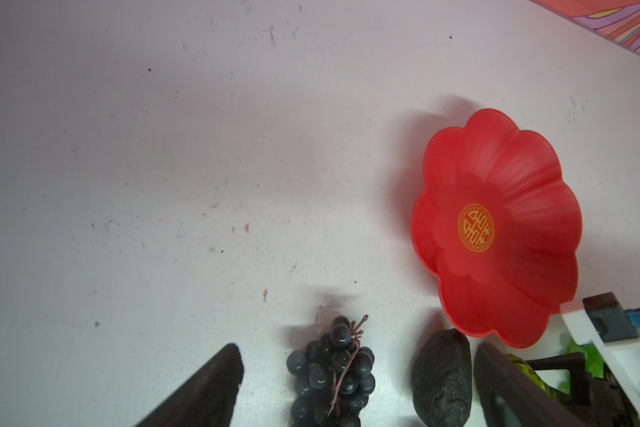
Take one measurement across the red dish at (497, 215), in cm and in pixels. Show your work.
Real size: about 24.2 cm
Edge pixels: (449, 128), (546, 326)
Size in the image = sqrt((546 - 449)^2 + (326 - 128)^2) = 220 px
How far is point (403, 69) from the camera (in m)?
0.332
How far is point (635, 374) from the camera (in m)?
0.214
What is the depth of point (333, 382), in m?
0.224
